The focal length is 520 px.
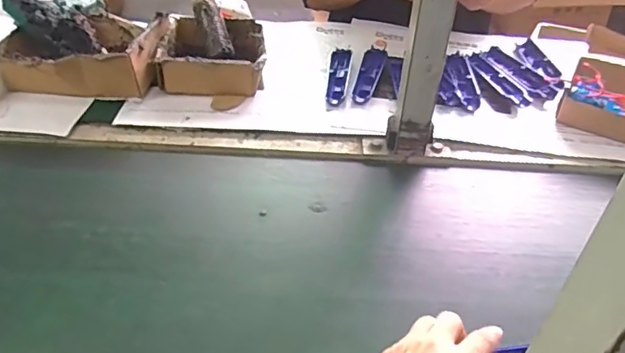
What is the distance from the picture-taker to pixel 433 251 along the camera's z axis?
23.15 inches

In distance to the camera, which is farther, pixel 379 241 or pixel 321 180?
pixel 321 180

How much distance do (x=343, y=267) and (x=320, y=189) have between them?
12.3 centimetres

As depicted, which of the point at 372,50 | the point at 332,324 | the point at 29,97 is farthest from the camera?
the point at 372,50

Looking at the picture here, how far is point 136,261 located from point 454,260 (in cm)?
34.6

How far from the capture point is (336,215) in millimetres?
620

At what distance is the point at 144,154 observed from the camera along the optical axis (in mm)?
689

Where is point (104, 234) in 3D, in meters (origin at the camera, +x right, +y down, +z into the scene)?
(-0.233, 0.065, 0.577)

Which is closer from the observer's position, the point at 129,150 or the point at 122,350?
the point at 122,350

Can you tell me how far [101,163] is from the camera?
68.1 centimetres

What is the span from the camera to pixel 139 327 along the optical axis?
0.478m

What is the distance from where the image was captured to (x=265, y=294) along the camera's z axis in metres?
0.520

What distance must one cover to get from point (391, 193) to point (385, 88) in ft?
0.787

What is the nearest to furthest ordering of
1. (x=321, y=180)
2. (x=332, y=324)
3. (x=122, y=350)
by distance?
(x=122, y=350) → (x=332, y=324) → (x=321, y=180)

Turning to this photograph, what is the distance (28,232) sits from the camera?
570mm

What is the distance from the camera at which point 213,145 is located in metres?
0.710

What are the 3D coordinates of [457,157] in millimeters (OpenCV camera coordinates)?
(198, -26, 706)

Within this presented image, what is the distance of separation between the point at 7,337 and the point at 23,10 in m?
0.541

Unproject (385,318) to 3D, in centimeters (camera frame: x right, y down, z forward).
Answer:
(7.3, 14.1, 51.5)

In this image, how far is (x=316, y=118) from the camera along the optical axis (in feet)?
2.491

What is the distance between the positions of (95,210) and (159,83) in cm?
24.7

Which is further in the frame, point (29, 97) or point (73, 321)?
point (29, 97)

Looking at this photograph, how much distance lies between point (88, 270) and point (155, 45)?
39.5cm
